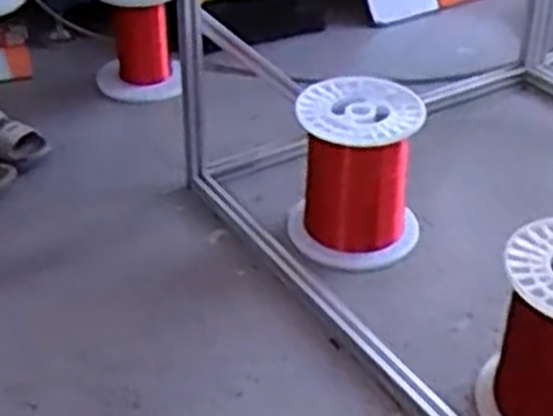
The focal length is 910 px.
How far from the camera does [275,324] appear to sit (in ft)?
4.322

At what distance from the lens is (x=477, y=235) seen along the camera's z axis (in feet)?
4.873

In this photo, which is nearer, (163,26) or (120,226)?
(120,226)

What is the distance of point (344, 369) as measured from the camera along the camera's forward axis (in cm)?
125.4

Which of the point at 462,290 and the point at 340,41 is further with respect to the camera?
the point at 340,41

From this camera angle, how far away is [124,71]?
1.966 metres

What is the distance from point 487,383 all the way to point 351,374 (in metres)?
0.179

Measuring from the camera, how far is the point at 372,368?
1254 millimetres

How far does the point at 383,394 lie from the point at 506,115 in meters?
0.788

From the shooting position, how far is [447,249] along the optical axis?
146.9cm

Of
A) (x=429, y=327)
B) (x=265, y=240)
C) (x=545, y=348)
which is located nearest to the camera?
(x=545, y=348)

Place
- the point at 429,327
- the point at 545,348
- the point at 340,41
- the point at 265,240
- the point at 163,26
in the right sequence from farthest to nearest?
the point at 340,41 > the point at 163,26 > the point at 265,240 > the point at 429,327 > the point at 545,348

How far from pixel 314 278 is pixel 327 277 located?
0.020 meters

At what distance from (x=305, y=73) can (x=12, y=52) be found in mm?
683

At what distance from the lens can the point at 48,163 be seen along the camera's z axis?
5.663 feet

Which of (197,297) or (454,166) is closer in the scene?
(197,297)

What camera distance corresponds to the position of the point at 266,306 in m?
1.360

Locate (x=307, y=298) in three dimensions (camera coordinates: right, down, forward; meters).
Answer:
(0.045, 0.132, 1.357)

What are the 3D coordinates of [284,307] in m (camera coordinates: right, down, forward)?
(0.011, 0.146, 1.352)

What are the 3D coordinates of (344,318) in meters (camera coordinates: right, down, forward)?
(0.099, 0.160, 1.348)

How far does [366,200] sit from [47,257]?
527 millimetres

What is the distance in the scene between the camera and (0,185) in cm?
162.4

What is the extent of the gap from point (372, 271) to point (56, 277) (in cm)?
50.3
